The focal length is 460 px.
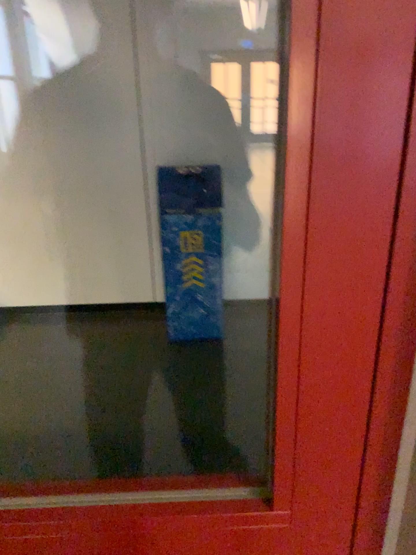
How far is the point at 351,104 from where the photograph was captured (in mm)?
344

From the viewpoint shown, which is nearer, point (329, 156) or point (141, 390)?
point (329, 156)

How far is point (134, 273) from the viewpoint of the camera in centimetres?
105

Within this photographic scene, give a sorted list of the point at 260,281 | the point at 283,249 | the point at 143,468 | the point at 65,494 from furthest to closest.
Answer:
the point at 260,281 → the point at 143,468 → the point at 65,494 → the point at 283,249

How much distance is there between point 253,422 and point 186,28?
7.40 ft

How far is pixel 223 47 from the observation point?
2.77 m

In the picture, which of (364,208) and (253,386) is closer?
(364,208)

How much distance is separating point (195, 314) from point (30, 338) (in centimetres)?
228

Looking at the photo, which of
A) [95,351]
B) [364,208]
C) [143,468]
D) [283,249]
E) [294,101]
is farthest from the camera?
[95,351]

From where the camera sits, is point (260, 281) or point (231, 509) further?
point (260, 281)

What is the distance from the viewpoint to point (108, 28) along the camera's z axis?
261cm

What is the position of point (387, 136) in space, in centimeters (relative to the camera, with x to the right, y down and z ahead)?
(14, -10, 36)

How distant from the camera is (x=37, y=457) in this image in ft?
6.71

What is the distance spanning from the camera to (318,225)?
38 cm

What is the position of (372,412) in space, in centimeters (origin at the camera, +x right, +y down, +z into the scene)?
(16, 14, 46)

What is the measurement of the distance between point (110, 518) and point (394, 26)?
0.53 m

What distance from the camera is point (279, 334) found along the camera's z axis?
431 mm

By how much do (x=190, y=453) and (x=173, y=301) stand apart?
121 cm

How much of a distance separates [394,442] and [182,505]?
0.78 feet

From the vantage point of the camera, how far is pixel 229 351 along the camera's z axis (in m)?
2.85

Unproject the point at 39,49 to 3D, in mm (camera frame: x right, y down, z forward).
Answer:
(-1005, -1324, 2750)

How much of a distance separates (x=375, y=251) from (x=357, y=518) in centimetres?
31

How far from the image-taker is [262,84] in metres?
2.84
